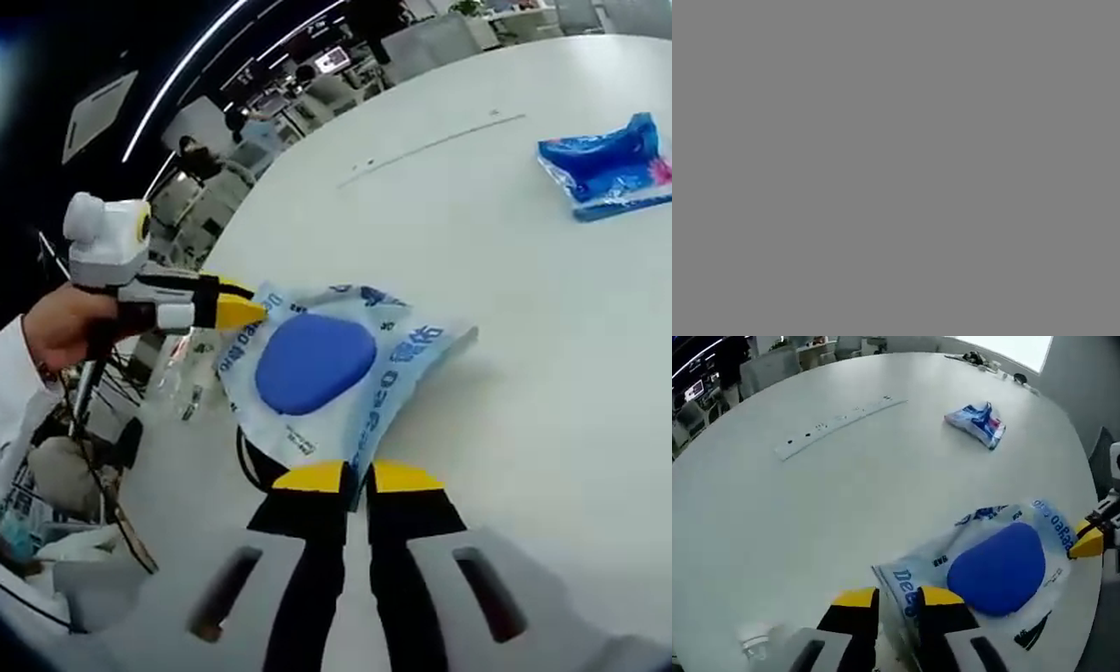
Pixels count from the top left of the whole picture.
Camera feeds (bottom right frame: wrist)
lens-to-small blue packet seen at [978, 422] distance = 27 centimetres
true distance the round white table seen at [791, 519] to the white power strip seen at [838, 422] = 20 centimetres
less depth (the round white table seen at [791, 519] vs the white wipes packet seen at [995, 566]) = the white wipes packet
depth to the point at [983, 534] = 16 centimetres
